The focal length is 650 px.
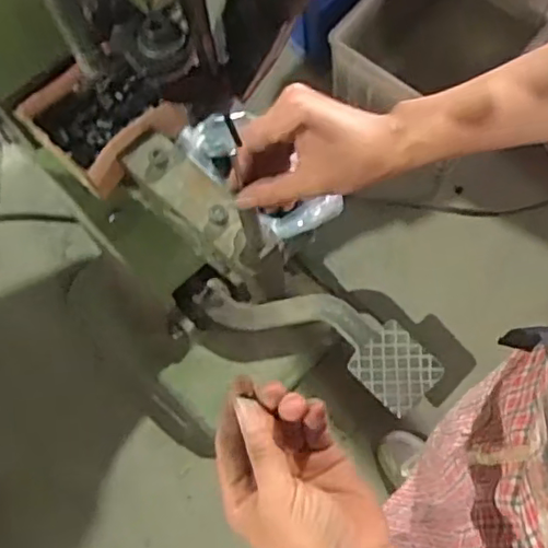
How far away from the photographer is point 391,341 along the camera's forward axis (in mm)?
1256

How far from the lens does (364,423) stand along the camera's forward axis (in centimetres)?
136.1

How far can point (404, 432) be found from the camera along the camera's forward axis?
50.53 inches

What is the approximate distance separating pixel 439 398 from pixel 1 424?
0.92 meters

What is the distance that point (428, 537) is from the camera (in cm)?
59.6

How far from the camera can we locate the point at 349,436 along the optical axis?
135.1cm

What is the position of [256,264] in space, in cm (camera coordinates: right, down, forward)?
(-1.4, -0.8, 57.9)

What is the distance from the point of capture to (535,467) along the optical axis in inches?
12.82

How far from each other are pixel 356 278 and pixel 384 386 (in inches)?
13.72

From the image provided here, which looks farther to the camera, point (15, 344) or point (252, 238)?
point (15, 344)

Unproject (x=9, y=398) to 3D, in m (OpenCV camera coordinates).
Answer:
(-0.558, 0.269, 1.433)

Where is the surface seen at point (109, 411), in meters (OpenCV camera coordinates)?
(-0.343, 0.295, 1.402)

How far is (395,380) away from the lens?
4.063ft

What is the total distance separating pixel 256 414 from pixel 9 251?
4.356ft

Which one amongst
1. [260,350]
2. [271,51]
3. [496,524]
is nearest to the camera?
[271,51]

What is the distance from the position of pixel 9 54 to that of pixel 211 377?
0.84 m

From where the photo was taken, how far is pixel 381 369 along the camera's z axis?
1.24m

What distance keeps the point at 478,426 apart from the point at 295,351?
801 mm

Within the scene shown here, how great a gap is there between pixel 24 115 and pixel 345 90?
3.074ft

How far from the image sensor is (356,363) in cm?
124.6

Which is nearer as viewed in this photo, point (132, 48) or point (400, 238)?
point (132, 48)

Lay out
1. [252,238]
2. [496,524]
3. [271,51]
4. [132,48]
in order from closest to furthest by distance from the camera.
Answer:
1. [132,48]
2. [271,51]
3. [496,524]
4. [252,238]
